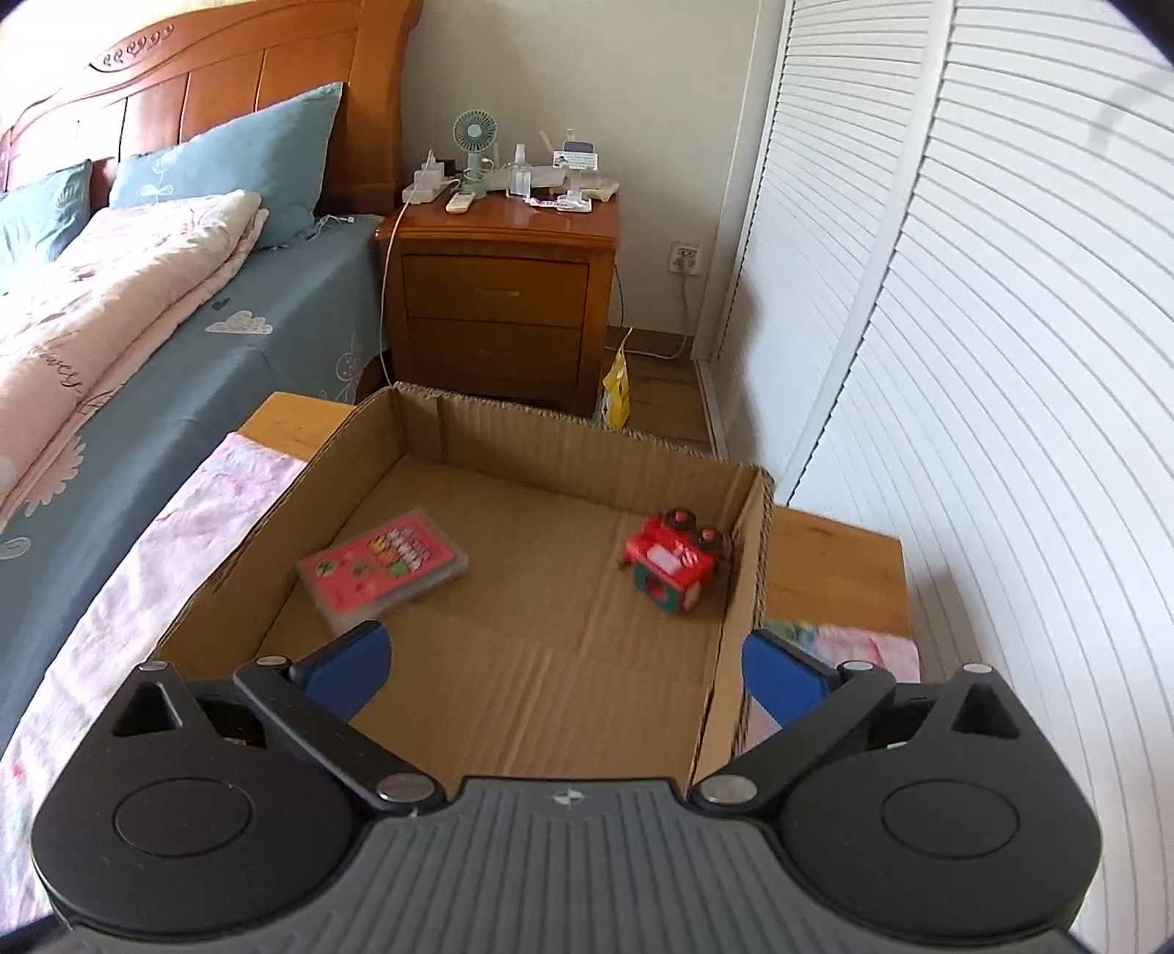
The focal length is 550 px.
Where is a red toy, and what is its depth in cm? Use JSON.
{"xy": [674, 558], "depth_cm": 27.3}
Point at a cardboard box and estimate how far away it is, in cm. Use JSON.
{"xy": [536, 664], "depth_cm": 25.6}
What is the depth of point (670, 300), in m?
1.31
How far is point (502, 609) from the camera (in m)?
0.28
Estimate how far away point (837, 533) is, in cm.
34.3
